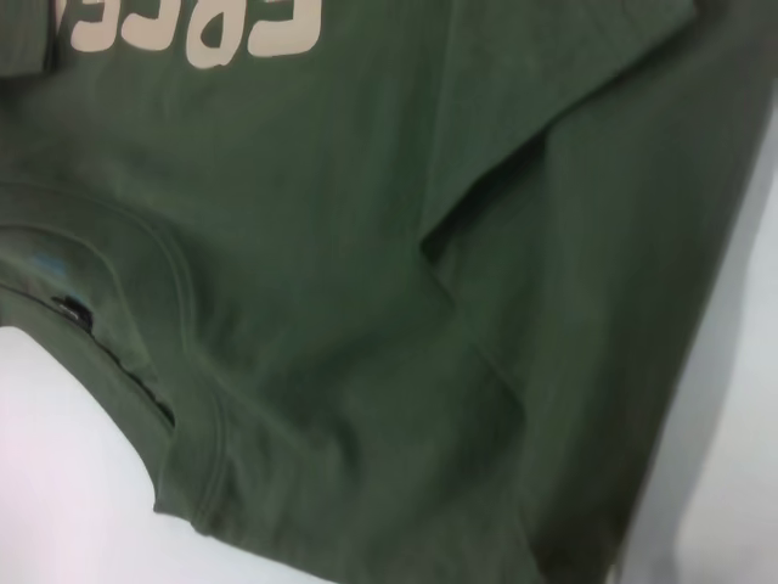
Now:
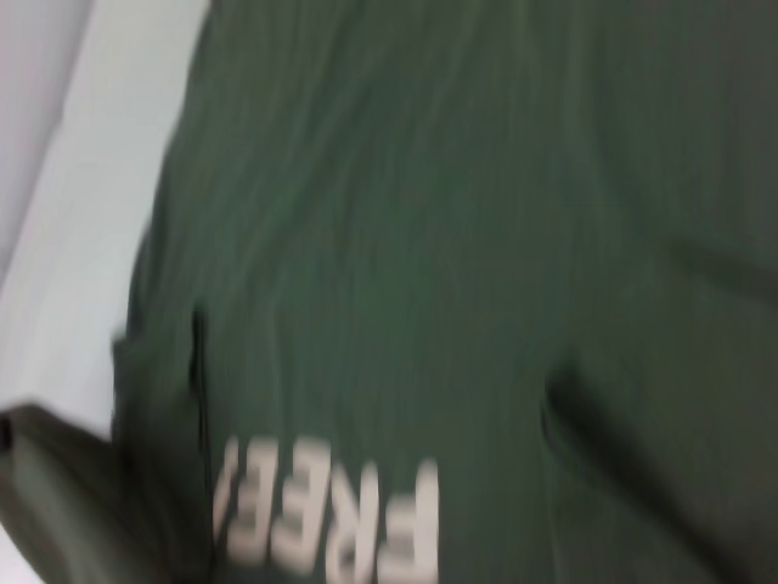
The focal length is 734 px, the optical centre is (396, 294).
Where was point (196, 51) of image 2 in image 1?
out of view
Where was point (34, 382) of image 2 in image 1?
out of view
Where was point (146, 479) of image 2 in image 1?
out of view
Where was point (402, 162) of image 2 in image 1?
out of view
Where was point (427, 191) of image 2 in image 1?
out of view
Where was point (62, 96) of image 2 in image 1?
out of view
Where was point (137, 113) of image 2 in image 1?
out of view
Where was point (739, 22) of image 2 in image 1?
out of view
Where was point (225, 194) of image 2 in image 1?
out of view
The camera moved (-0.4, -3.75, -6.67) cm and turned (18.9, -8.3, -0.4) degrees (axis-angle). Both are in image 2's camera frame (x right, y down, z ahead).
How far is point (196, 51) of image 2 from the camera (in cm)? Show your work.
Same point in image 1: out of view, so can't triangulate
Depth ≈ 61.1 cm
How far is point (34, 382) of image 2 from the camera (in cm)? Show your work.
Same point in image 1: out of view, so can't triangulate
Depth ≈ 67.1 cm
